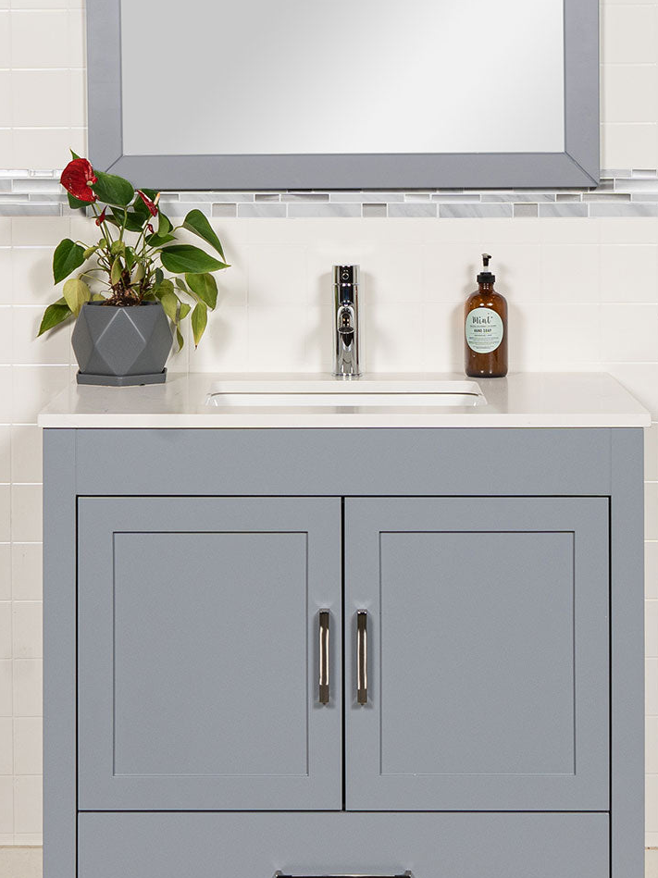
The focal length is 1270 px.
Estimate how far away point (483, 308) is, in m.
2.27
